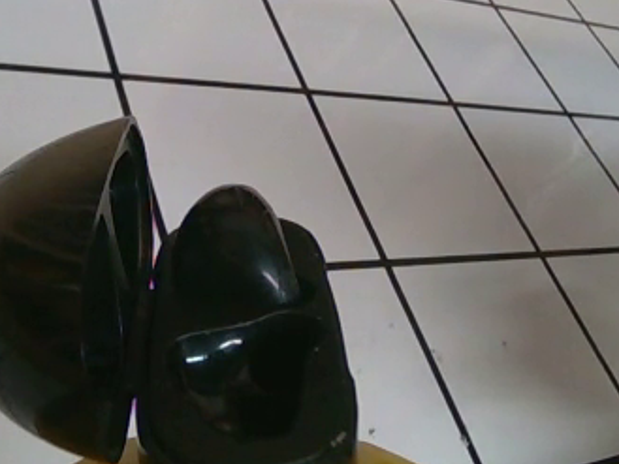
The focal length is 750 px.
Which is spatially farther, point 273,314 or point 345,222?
point 345,222

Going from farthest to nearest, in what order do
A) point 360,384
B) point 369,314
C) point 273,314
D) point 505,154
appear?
point 505,154, point 369,314, point 360,384, point 273,314

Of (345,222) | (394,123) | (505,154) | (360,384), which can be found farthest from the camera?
(505,154)

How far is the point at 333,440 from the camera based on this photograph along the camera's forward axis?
0.064 metres

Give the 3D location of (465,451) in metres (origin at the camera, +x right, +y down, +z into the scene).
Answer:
(0.058, 0.082, 0.288)

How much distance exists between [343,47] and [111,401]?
366 millimetres

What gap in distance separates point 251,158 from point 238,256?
9.97 inches

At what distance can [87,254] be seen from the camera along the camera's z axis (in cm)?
6.3

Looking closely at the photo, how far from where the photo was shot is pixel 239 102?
1.123 feet

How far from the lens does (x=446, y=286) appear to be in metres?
0.337

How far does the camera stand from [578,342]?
1.174 feet

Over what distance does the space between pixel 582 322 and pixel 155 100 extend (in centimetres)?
22.5

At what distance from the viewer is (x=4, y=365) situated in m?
0.062

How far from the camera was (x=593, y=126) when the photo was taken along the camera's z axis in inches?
19.42

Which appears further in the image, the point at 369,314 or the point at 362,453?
the point at 369,314

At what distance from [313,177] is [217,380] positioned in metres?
0.270

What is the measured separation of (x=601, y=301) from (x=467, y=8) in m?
0.224

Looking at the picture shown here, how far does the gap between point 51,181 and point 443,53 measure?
0.414m

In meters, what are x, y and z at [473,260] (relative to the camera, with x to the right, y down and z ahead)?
(0.075, 0.013, 0.356)

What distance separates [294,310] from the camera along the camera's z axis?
74mm

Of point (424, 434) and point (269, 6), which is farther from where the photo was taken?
point (269, 6)

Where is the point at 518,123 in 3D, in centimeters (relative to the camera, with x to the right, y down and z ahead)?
(12.1, -6.4, 45.0)

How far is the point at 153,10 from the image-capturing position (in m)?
0.351
